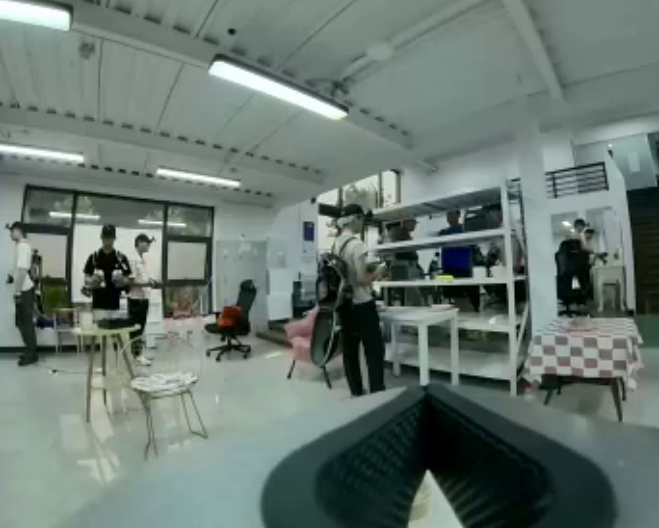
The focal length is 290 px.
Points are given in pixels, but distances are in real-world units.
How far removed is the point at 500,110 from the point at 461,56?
965 millimetres

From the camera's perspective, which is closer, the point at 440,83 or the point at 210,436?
the point at 210,436

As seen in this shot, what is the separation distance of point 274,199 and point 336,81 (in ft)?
12.815

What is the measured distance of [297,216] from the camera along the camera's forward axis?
6201 mm

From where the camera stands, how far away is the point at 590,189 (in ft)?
18.266

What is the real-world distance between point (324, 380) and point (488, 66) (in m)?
3.439

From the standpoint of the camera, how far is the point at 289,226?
6.087 meters

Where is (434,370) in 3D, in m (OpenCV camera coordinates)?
(1.059, 1.156, 2.850)

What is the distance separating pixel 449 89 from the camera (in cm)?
239.3

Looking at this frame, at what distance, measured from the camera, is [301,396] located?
2659mm

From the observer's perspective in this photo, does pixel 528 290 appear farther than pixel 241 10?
Yes

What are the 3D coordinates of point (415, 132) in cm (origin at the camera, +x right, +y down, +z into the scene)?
(101.2, -166.5, 330.9)

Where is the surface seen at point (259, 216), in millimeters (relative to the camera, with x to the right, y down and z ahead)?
(-1373, -895, 5738)

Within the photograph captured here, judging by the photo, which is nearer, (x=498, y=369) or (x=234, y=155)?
(x=498, y=369)

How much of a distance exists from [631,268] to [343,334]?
433.4 cm

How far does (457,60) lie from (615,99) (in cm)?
158.8

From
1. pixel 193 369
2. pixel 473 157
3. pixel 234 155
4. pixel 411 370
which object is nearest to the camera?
pixel 411 370

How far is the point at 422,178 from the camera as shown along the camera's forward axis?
8.275 metres

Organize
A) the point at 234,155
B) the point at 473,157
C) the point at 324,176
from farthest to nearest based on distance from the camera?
the point at 473,157
the point at 324,176
the point at 234,155

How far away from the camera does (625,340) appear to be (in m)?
1.071

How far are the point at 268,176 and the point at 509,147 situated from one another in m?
6.185

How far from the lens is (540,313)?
2228 millimetres

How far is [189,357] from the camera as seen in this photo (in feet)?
13.255
